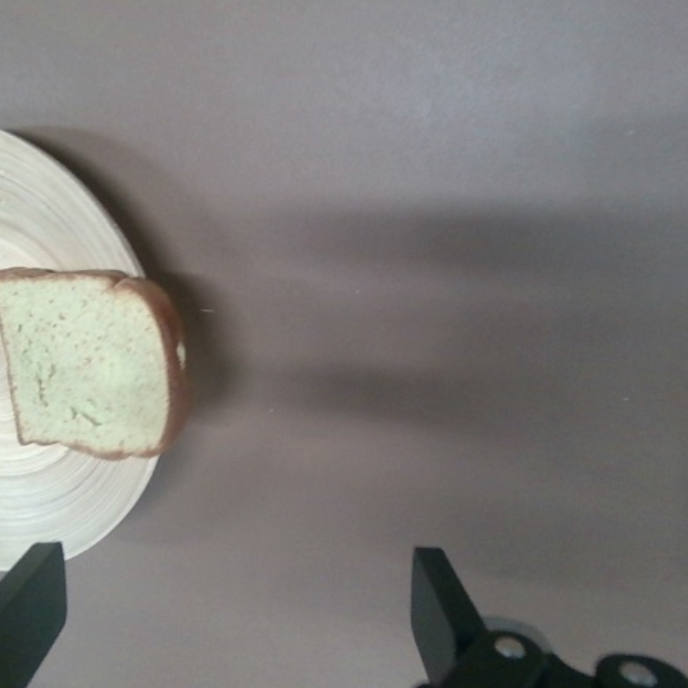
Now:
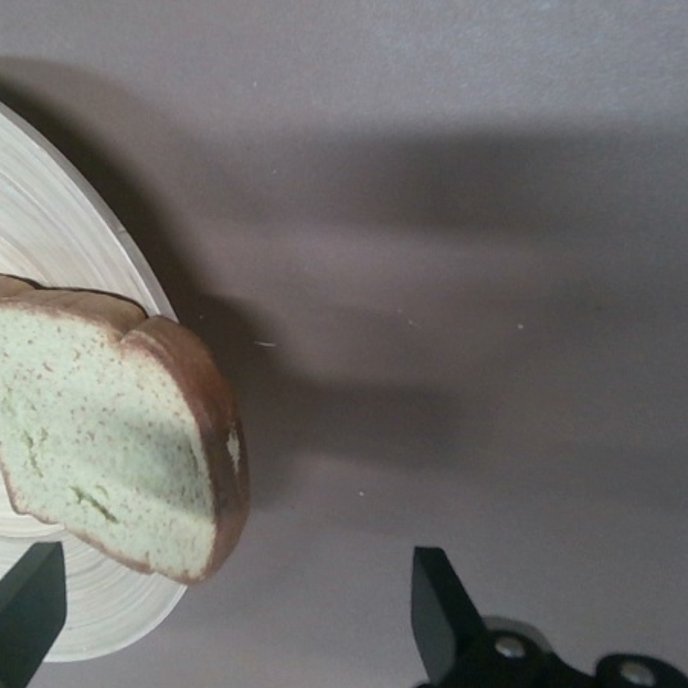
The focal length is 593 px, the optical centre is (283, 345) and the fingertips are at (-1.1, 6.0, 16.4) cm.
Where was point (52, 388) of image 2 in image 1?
[63, 331]
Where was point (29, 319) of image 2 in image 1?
[52, 285]
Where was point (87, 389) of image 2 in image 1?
[89, 326]
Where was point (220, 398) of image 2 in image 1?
[174, 321]
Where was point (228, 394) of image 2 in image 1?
[179, 317]
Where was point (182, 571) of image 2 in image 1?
[146, 447]
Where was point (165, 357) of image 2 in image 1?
[142, 292]
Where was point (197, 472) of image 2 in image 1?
[158, 367]
